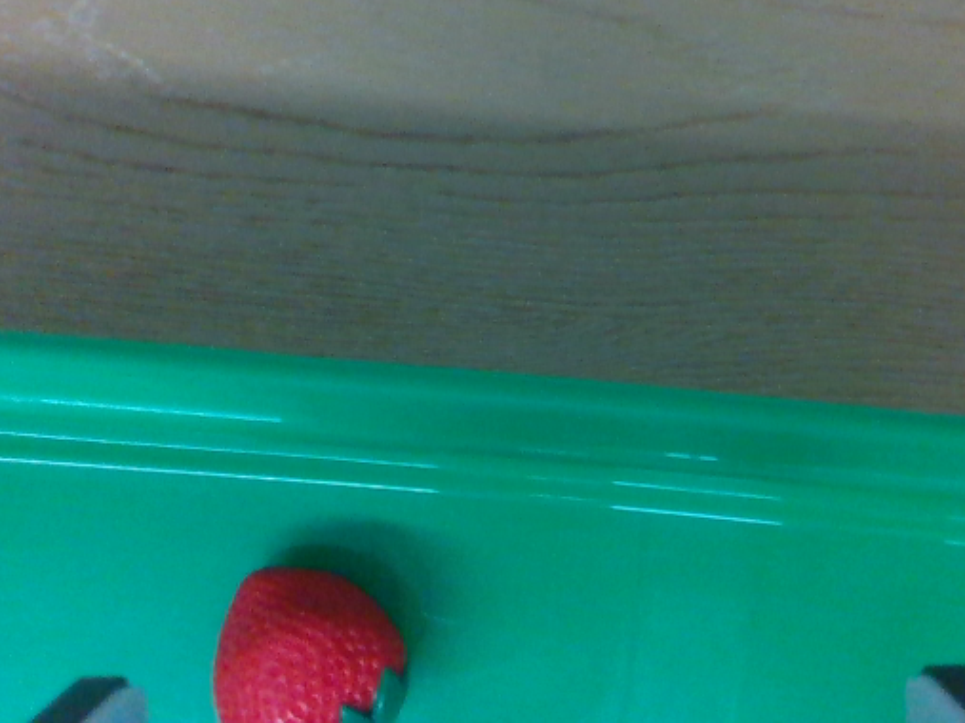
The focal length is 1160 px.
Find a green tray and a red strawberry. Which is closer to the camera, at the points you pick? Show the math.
Green tray: at (590, 552), depth ≈ 31.0 cm
Red strawberry: at (307, 647), depth ≈ 26.9 cm
Depths: 26.9 < 31.0
Closer to the camera: red strawberry
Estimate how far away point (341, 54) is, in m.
0.319
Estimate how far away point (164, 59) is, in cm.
31.9
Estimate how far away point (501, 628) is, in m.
0.308
